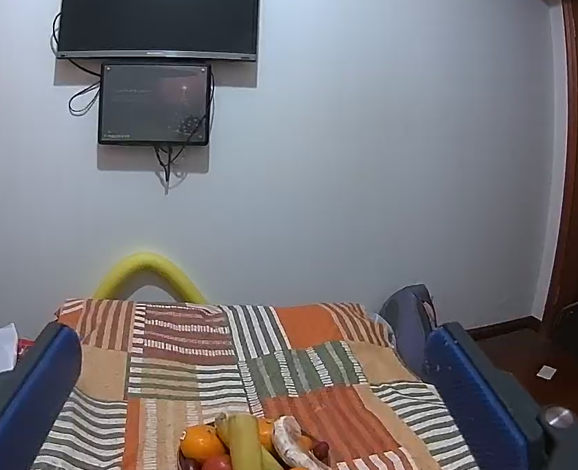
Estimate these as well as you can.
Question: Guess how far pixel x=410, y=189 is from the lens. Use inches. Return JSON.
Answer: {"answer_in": 70.6}

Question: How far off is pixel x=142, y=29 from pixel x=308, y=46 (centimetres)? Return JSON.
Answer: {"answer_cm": 64.0}

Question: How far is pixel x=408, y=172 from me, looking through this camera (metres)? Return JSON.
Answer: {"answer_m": 1.773}

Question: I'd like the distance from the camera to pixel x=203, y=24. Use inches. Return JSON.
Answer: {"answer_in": 52.7}

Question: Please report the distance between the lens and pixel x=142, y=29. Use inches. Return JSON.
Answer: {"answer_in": 50.4}

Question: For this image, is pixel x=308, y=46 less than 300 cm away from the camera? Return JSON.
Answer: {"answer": true}

